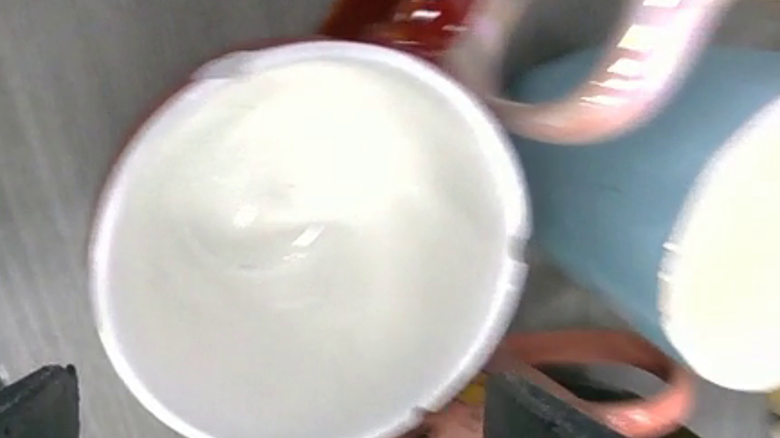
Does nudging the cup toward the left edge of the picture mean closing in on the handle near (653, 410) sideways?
no
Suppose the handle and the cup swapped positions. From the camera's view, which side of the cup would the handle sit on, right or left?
left
